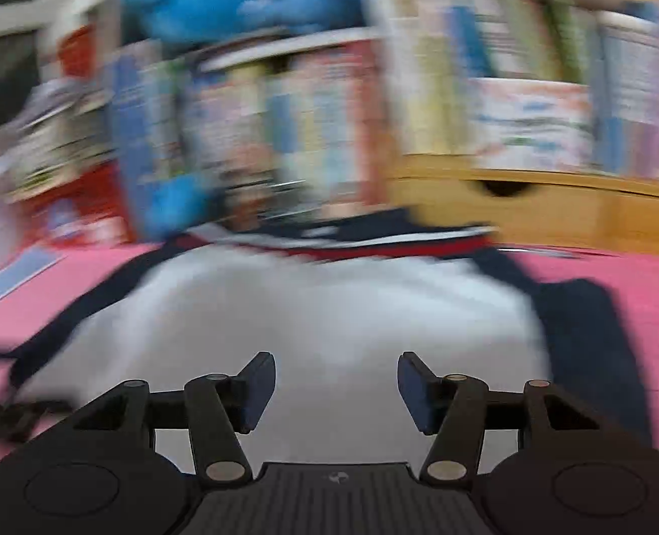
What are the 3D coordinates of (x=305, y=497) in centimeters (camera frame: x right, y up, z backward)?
(-0.4, -3.5, -5.0)

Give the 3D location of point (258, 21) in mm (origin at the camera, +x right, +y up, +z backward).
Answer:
(-73, 250, -324)

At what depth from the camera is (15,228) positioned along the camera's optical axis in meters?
0.429

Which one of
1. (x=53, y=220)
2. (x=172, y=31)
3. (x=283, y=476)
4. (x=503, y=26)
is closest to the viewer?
(x=283, y=476)

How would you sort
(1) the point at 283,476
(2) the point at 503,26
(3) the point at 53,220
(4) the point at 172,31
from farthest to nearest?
(3) the point at 53,220
(4) the point at 172,31
(2) the point at 503,26
(1) the point at 283,476

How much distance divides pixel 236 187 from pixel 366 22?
0.220m

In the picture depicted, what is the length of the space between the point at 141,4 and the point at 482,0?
1.189ft

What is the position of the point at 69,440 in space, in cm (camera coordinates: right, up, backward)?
(-5.0, -3.3, -5.5)

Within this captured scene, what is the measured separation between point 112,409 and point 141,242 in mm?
387

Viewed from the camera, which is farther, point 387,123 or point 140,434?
point 387,123

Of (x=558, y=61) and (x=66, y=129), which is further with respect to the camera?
(x=66, y=129)

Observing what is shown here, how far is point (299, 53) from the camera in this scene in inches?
12.84

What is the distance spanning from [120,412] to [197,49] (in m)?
0.388

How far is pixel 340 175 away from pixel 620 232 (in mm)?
272

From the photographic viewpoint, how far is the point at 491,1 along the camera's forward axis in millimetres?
282

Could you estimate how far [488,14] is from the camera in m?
0.289

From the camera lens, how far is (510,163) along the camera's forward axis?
303 mm

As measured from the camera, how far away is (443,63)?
0.916 feet

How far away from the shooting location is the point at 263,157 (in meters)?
0.380

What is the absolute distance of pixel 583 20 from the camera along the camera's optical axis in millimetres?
239

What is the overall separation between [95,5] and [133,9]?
0.224 ft

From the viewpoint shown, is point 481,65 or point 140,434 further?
point 481,65

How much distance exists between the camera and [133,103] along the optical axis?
1.190 feet
